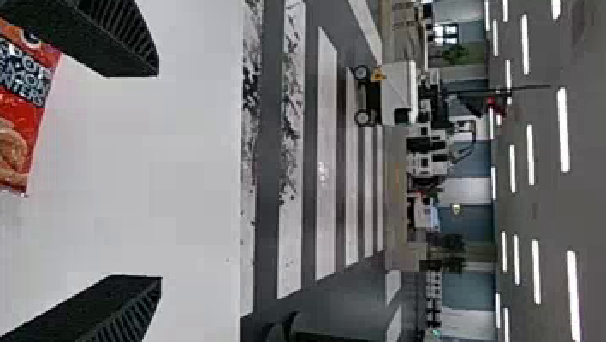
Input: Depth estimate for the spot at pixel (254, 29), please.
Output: 221.1 centimeters
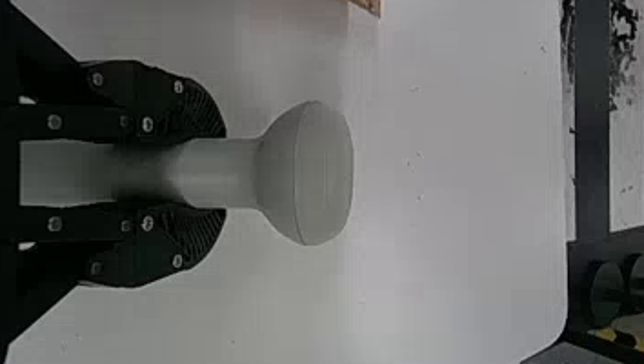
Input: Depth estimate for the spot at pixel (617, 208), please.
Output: 193.2 centimeters
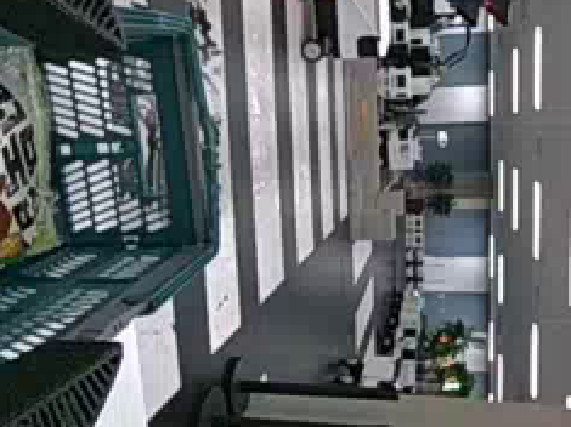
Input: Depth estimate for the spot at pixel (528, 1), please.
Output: 827.1 centimeters
